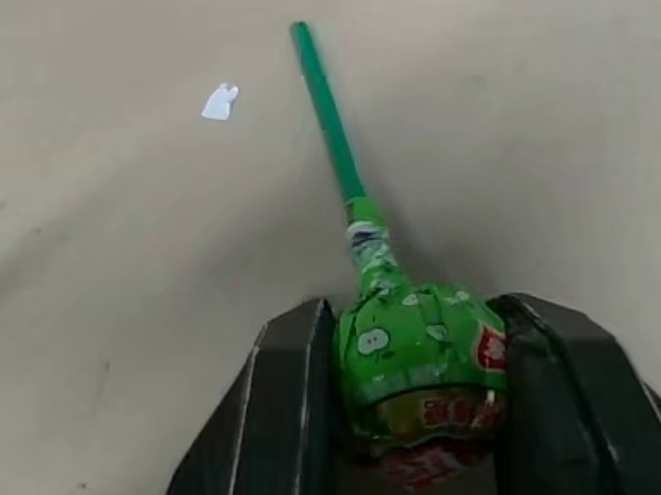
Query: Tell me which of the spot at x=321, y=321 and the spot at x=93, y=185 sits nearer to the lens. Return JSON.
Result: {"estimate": "spot at x=321, y=321"}
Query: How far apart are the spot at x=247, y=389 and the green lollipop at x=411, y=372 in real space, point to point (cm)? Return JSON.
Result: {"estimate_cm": 2.0}
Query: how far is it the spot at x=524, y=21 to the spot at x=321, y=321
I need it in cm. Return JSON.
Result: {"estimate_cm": 8.0}
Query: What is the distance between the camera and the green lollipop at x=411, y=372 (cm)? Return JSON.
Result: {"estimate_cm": 7.8}
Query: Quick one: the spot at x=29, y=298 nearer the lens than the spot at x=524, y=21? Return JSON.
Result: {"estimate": true}
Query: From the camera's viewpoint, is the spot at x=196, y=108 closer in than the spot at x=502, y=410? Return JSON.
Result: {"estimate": false}
